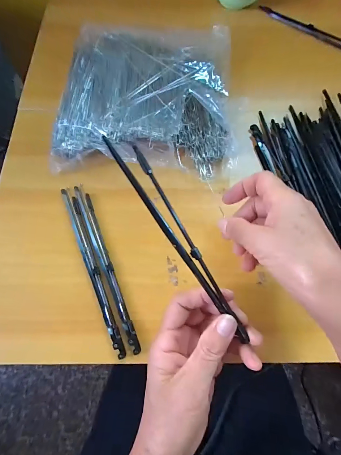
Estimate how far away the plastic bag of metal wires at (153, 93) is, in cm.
32.8
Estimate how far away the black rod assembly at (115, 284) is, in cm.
26.3
